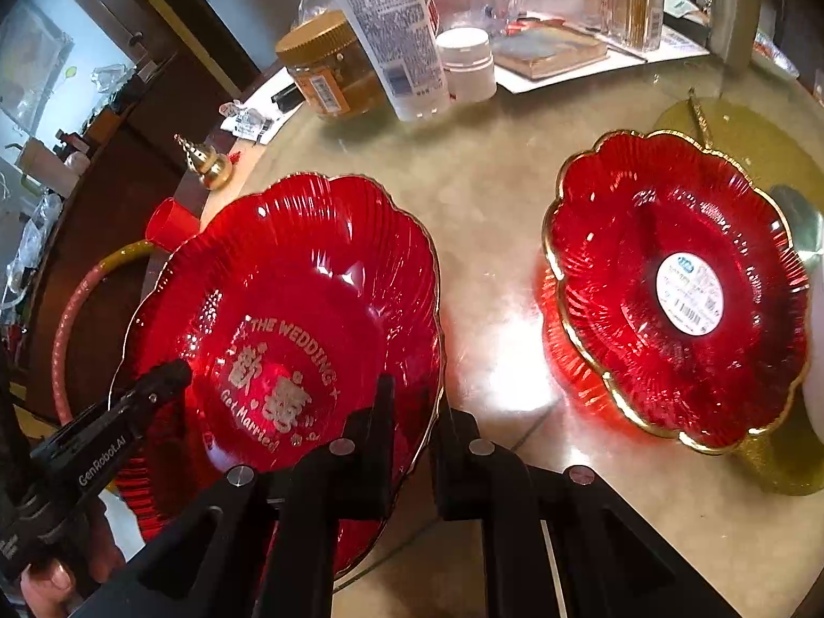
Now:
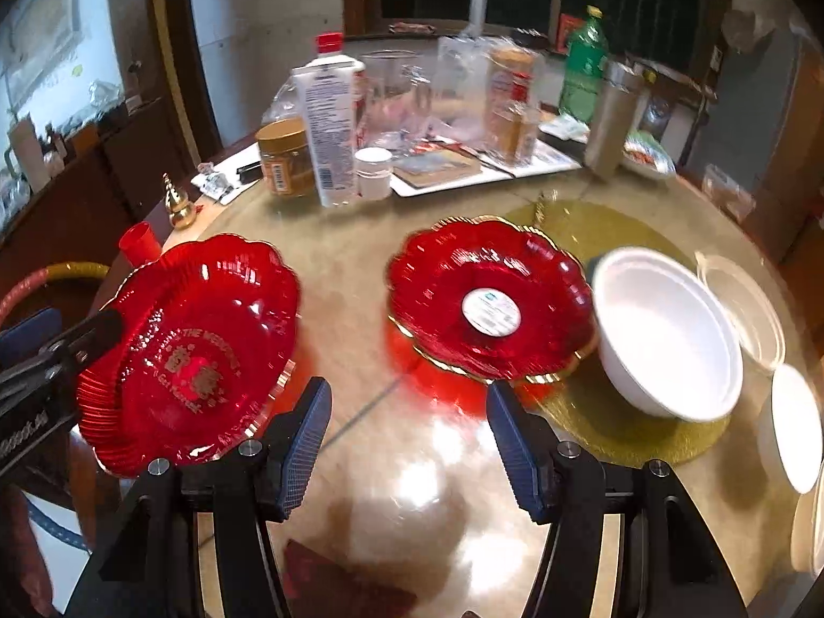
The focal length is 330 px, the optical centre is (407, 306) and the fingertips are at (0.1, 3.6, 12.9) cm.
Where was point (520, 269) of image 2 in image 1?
[715, 217]
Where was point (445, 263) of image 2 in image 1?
[619, 204]
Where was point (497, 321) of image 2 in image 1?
[698, 310]
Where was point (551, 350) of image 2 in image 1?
[761, 359]
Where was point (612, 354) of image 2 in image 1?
out of view
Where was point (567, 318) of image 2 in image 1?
[778, 305]
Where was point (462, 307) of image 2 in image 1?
[653, 284]
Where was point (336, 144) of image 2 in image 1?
[402, 29]
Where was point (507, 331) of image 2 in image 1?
[711, 327]
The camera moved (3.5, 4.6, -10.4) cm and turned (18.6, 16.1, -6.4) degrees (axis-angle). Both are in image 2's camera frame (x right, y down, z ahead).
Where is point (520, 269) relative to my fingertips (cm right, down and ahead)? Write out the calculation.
In image 1: (715, 217)
Lens distortion: too large to triangulate
Depth ≈ 27.1 cm
Right of the camera ≈ 9.8 cm
Down from the camera ≈ -3.2 cm
Offset = (right, down, depth) − fingertips = (9.8, -3.2, 27.1) − (0.1, 3.6, 12.9) = (9.7, -6.8, 14.2) cm
Between the fingers? no
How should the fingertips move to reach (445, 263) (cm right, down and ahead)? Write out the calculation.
In image 1: (619, 204)
Lens distortion: too large to triangulate
Depth ≈ 27.1 cm
Right of the camera = (x − centre x) × depth / focal length = (445 − 407) × 27.1 / 330 = 3.1 cm
Down from the camera = (y − centre y) × depth / focal length = (263 − 306) × 27.1 / 330 = -3.5 cm
Offset = (right, down, depth) − fingertips = (3.1, -3.5, 27.1) − (0.1, 3.6, 12.9) = (3.0, -7.1, 14.2) cm
Between the fingers? no
